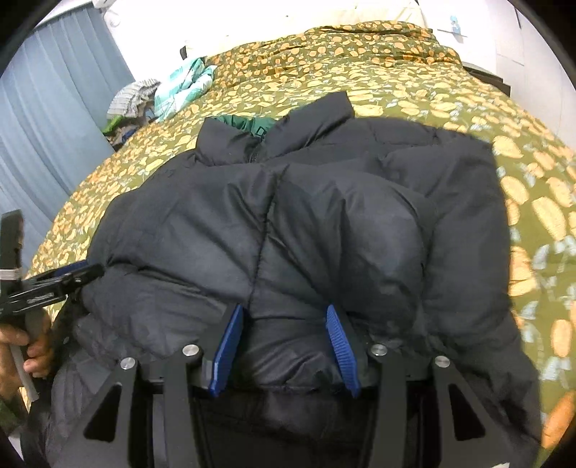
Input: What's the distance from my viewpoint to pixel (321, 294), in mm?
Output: 113 mm
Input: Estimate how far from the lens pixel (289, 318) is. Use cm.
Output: 11.2 cm
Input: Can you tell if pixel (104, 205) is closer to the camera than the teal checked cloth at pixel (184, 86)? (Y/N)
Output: Y
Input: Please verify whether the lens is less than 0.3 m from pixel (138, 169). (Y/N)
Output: N
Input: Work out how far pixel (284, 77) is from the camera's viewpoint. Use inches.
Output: 28.2 in
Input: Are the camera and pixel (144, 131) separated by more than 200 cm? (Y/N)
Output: N
